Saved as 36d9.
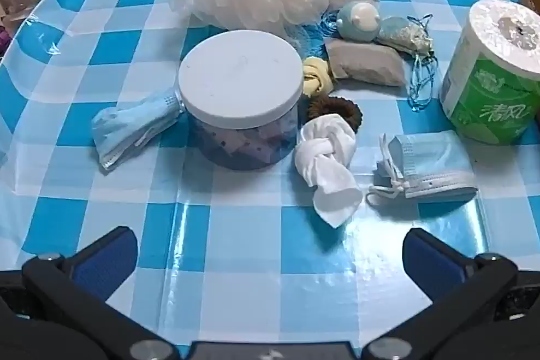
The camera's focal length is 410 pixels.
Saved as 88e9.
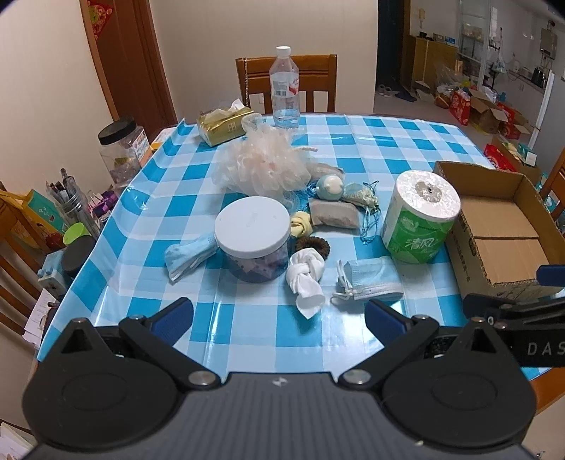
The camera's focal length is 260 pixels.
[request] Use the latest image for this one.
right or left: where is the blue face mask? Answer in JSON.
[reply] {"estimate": "right"}
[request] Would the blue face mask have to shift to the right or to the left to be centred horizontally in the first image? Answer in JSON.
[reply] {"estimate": "right"}
